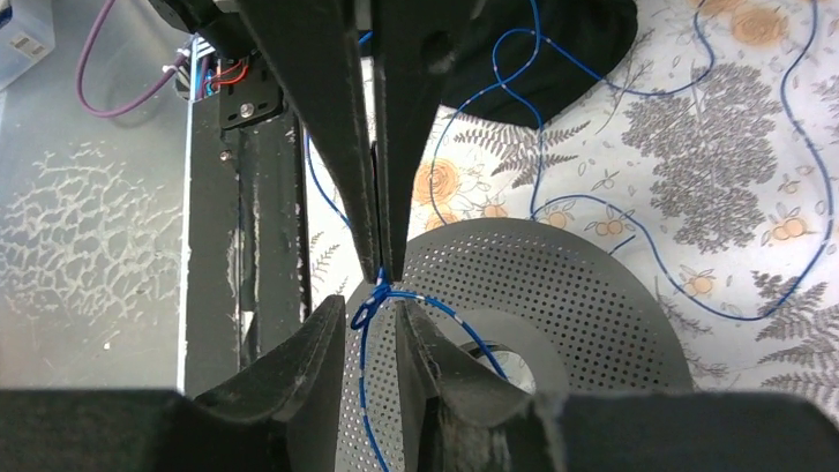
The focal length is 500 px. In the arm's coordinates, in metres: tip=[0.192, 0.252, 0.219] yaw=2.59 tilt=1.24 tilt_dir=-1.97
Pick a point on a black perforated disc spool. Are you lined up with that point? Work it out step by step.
Black perforated disc spool: at (506, 264)
Spot straight below the gripper: (498, 370)
Offset right in the image ≈ 0.020 m
Offset up in the image ≈ 0.052 m
Image right, in the arm's axes = (cos(yaw), sin(yaw)) = (cos(2.59), sin(2.59)) = (-0.852, 0.524)
Image up, in the arm's axes = (-sin(yaw), cos(yaw)) = (-0.524, -0.852)
Move = offset right × image right + offset up × image up = 0.020 × (-0.852, 0.524) + 0.052 × (-0.524, -0.852) = (-0.044, -0.034) m
Target = tip + move = (0.192, 0.252) + (-0.044, -0.034) = (0.148, 0.218) m
Distance to move = √((-0.044)² + (-0.034)²) = 0.056 m
Lined up (within 0.02 m)? 0.056 ≥ 0.02, so no
